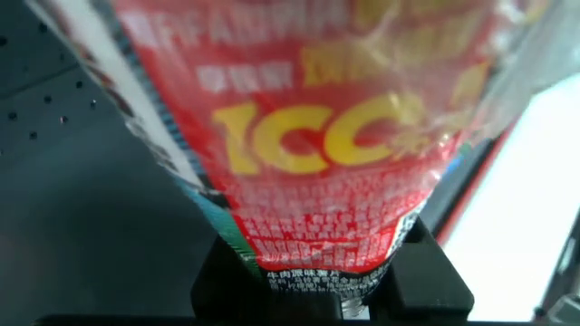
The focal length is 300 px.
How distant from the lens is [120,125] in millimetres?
277

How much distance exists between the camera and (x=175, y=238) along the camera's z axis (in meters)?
0.231

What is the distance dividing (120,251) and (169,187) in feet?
0.197

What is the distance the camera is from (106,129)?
271 millimetres

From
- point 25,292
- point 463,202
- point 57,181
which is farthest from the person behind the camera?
point 463,202

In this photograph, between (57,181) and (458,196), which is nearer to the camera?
(57,181)

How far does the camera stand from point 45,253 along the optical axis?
0.698 feet

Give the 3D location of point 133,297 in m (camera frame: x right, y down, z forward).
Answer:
(-0.110, 0.092, 0.206)

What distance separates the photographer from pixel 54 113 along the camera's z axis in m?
0.244

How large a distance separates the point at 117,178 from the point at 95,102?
0.252ft

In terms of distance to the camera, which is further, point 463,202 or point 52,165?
point 463,202

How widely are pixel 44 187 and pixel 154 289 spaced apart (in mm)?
125

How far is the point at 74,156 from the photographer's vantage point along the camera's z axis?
0.829ft

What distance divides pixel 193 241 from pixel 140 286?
47mm

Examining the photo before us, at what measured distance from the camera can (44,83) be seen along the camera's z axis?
0.224 metres

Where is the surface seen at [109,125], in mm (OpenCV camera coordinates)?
(-168, -38, 274)

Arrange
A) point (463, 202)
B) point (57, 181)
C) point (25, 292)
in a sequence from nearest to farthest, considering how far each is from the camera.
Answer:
1. point (25, 292)
2. point (57, 181)
3. point (463, 202)

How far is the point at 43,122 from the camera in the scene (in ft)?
0.793

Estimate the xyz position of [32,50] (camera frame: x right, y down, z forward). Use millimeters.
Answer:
(-181, -81, 206)

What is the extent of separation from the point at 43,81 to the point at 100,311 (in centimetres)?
17.4

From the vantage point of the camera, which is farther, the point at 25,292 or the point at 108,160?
the point at 108,160

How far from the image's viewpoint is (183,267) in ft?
0.725

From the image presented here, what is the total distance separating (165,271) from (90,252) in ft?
0.188
